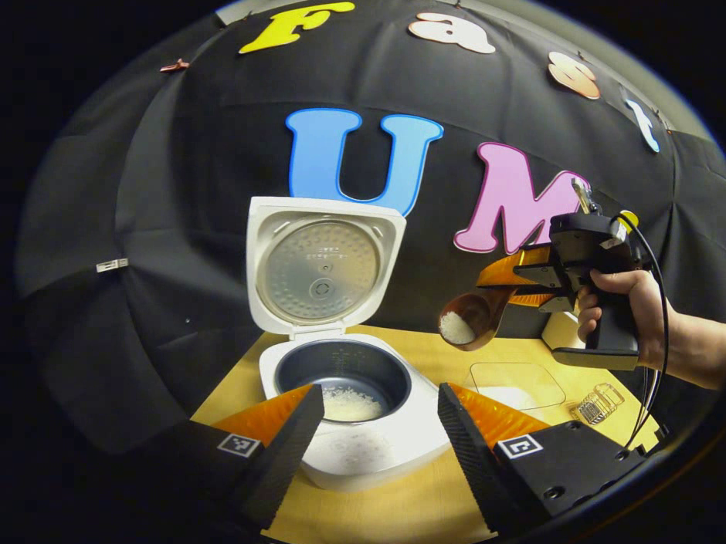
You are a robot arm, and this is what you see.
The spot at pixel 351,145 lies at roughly 46.0 centimeters from the camera.
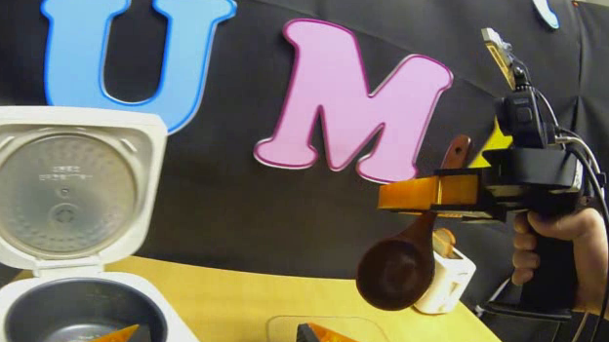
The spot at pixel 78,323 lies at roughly 30.7 centimeters from the camera.
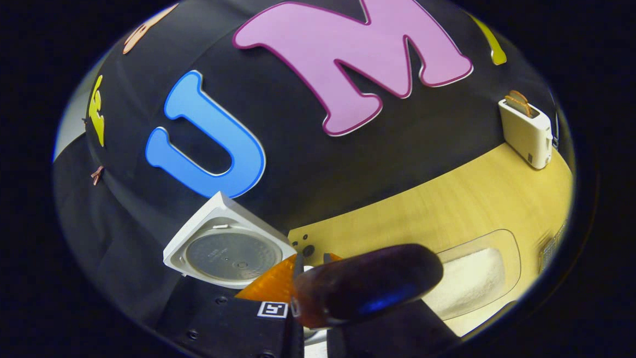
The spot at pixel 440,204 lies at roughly 41.1 centimeters from the camera.
